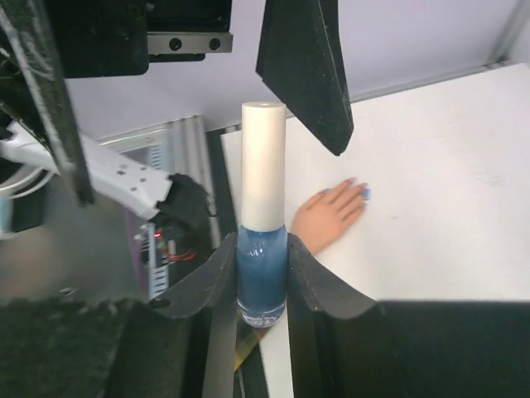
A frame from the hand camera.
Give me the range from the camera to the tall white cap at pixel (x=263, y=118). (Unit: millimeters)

104 mm.

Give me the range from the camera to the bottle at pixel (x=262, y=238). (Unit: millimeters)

117 mm.

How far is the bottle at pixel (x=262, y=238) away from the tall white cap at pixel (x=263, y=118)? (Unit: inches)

1.7 in.

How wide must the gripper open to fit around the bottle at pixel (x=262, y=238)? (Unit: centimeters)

1.5 cm.

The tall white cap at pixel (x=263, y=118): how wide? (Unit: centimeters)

1.5 cm.

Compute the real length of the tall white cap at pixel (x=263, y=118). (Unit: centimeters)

4.4 cm.

